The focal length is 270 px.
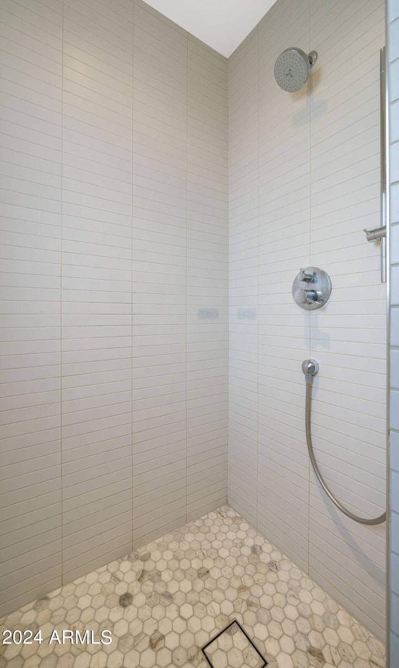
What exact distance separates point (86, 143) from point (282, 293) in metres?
1.09

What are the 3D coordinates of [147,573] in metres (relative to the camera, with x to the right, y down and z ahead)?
(-0.23, 1.07, 1.20)

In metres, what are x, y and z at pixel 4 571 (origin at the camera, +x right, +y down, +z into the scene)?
(-0.75, 0.91, 1.03)

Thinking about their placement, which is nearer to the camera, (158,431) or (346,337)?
(346,337)

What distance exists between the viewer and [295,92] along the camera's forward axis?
1.19m

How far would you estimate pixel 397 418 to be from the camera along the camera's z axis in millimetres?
460

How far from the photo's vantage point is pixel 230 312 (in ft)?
5.33

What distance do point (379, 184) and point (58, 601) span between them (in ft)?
6.48

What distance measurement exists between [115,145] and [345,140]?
3.17 ft

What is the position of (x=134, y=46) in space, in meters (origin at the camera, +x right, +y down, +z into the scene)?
(-0.31, -1.36, 1.27)

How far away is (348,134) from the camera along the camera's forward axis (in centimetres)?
99

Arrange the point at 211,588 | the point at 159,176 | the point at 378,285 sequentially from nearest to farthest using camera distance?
the point at 378,285 → the point at 211,588 → the point at 159,176

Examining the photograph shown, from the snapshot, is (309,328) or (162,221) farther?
(162,221)

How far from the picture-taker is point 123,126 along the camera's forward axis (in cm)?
125

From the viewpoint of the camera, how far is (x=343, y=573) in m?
1.04

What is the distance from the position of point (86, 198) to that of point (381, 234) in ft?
3.75

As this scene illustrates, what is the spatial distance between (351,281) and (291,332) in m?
0.34

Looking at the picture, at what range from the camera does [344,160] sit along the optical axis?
1007mm

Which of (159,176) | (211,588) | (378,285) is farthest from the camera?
(159,176)

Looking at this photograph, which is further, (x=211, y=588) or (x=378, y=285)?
(x=211, y=588)

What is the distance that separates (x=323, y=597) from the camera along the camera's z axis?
3.56 ft

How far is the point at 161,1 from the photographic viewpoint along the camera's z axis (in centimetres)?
127

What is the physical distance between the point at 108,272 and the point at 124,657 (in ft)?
4.63
